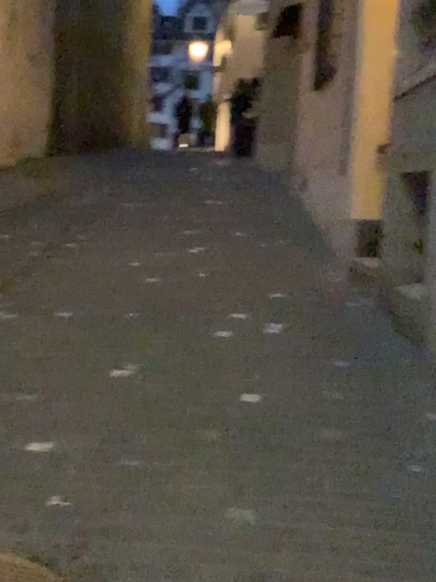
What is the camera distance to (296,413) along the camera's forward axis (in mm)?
4643

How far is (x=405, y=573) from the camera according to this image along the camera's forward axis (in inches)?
125

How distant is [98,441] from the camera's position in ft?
13.8

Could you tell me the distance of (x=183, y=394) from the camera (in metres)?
4.86

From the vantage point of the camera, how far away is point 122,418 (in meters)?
4.50

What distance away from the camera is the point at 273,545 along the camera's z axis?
333 cm

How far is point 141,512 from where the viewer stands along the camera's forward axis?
3.54m

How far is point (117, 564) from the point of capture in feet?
10.3
